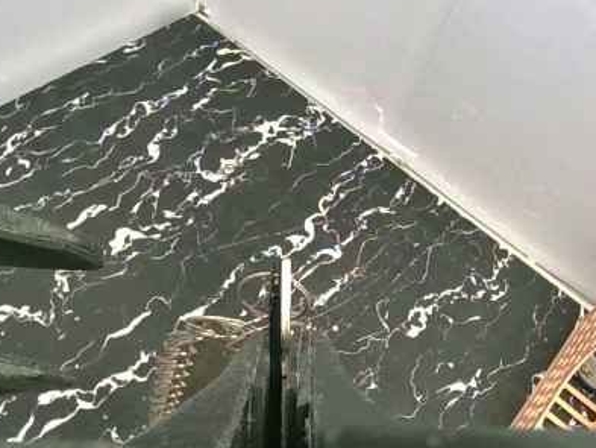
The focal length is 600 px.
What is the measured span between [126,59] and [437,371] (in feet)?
1.95

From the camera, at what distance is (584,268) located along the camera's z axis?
0.74 meters

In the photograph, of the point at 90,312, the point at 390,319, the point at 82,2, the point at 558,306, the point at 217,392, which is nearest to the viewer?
the point at 217,392

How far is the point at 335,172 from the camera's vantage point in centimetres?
80.0

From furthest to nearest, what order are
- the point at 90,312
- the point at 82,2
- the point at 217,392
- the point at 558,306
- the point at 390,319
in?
the point at 82,2
the point at 558,306
the point at 390,319
the point at 90,312
the point at 217,392

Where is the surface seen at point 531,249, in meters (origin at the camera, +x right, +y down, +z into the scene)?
(0.305, 0.034, 0.767)

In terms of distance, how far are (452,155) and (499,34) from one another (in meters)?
0.17

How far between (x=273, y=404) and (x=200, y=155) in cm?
68.2

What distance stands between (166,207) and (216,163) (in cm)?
9.5

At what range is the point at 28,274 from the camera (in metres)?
0.64

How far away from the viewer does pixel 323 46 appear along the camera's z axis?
2.773ft

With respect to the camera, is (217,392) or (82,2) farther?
(82,2)

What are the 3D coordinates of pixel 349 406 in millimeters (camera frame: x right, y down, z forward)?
(8, 28, 90)

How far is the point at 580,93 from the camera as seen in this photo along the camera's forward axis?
2.106 ft

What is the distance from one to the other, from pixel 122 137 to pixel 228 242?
0.20 meters

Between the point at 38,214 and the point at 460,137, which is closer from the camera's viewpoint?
the point at 38,214

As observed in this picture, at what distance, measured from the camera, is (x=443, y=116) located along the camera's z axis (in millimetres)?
773

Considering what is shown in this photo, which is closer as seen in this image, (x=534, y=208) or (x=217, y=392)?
(x=217, y=392)

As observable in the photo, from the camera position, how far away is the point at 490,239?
0.77 m

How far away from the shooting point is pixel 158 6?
924mm

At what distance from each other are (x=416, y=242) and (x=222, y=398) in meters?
0.68

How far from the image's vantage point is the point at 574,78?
0.64 m

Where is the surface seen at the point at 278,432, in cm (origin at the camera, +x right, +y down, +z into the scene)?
(-0.4, 4.2, 11.7)
